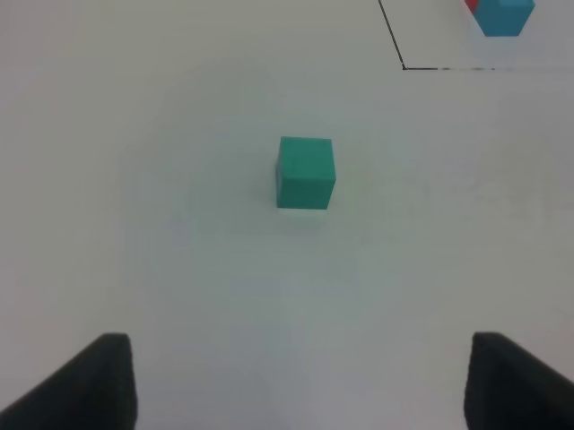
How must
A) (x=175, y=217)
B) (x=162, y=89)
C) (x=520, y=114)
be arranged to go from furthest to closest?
1. (x=520, y=114)
2. (x=162, y=89)
3. (x=175, y=217)

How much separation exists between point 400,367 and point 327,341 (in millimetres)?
51

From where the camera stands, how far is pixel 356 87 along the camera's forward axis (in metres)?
0.52

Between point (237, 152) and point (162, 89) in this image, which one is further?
point (162, 89)

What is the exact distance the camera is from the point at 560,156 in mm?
496

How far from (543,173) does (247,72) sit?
0.926 feet

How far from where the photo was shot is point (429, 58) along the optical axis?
0.56 meters

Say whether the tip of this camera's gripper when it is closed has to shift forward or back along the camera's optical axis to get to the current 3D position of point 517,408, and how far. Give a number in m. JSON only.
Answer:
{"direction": "back", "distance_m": 0.024}

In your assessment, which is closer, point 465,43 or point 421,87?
point 421,87

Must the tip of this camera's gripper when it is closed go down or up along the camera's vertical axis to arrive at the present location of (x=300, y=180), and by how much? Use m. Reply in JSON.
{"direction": "up", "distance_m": 0.058}

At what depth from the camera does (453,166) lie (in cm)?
47.5

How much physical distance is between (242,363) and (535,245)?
250 mm

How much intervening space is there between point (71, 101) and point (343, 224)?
254 millimetres

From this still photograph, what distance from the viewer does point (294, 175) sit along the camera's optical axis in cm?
39.4

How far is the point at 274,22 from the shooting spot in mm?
559

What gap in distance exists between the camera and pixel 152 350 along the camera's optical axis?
0.35m

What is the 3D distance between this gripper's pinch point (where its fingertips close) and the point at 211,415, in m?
0.23

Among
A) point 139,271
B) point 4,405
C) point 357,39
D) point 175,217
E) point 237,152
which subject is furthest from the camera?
point 357,39

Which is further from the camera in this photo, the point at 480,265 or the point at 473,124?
the point at 473,124

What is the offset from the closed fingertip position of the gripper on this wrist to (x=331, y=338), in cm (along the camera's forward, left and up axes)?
(24.6, -2.3, -5.1)

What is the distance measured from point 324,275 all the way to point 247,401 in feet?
0.35

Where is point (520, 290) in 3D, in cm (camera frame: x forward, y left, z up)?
(40.9, -17.1, -5.4)

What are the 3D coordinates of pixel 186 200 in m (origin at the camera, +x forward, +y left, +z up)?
(0.423, 0.082, 0.014)

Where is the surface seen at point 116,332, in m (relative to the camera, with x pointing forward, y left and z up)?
(0.355, 0.114, -0.074)

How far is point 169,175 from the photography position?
0.43m

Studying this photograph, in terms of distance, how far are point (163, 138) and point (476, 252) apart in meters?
0.27

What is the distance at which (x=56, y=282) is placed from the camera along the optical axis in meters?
0.37
